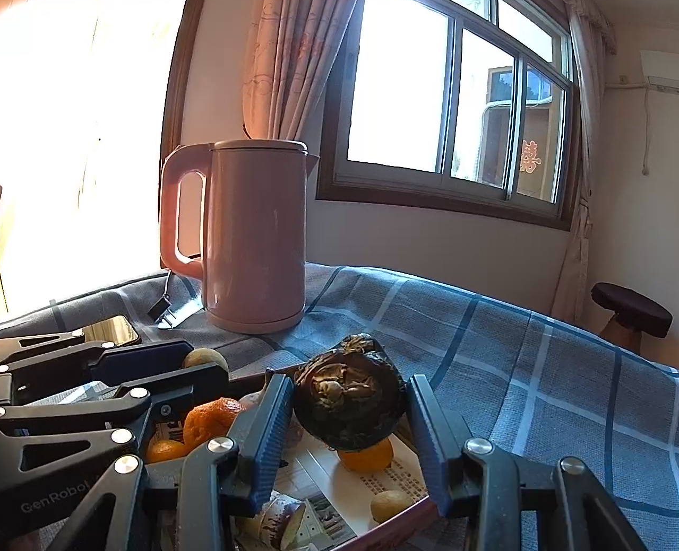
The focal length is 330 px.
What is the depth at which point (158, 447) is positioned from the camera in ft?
0.526

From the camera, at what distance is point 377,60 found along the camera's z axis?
1134 millimetres

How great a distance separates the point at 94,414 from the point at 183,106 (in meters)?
1.065

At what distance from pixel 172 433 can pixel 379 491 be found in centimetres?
15.7

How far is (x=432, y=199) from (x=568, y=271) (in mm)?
1345

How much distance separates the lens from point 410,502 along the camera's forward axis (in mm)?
156

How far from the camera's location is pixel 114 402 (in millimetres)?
91

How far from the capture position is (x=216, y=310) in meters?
0.388

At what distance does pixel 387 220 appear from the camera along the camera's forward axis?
129.0cm

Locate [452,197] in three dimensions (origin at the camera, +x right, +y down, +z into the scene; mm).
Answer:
(508, -363, 1394)

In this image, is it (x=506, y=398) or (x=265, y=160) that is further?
(x=265, y=160)

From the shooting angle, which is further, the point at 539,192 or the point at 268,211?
the point at 539,192

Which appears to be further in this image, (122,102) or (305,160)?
(122,102)

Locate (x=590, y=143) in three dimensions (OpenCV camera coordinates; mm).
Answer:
(1655, -920, 1564)

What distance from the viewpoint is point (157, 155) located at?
90.8 cm

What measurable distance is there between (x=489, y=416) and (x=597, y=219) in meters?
2.417

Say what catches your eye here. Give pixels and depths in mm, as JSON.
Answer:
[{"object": "pink kettle", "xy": [248, 236], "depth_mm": 363}]

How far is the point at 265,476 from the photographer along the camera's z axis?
0.072 metres
